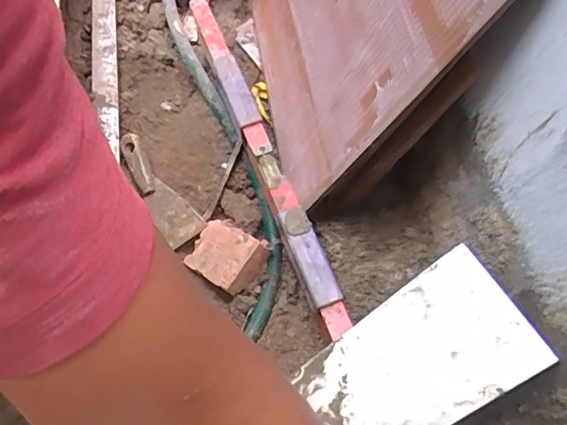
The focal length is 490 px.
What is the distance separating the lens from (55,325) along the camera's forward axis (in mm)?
143

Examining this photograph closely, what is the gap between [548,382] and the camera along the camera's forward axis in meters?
0.367

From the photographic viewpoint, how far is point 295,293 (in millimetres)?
553

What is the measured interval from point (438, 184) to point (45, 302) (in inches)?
17.63

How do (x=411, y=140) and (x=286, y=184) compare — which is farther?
(x=286, y=184)

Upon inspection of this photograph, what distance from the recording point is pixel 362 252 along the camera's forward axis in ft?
1.868

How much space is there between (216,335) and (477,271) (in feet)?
0.880

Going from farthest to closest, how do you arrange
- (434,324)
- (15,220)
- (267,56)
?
(267,56)
(434,324)
(15,220)

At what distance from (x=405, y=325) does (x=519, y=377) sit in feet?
0.310

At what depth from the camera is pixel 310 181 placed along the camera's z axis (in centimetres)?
57.1

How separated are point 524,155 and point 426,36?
12.8 cm

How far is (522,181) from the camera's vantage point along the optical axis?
0.387 metres

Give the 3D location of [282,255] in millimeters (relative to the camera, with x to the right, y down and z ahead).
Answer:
(-2, 51, 588)

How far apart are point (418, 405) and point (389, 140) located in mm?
253

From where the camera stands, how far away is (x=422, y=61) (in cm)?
42.1

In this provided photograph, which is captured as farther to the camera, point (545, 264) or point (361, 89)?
point (361, 89)

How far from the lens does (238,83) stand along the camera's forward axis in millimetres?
615

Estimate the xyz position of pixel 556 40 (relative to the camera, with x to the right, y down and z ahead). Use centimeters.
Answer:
(18.7, -11.8, 35.7)

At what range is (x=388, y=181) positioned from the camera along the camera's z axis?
23.79 inches

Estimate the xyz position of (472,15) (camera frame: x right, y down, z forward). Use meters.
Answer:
(0.140, -0.147, 0.383)

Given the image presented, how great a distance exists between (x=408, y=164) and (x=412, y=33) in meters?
0.170

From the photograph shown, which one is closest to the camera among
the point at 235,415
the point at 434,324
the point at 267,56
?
the point at 235,415

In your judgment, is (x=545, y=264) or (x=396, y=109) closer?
(x=545, y=264)
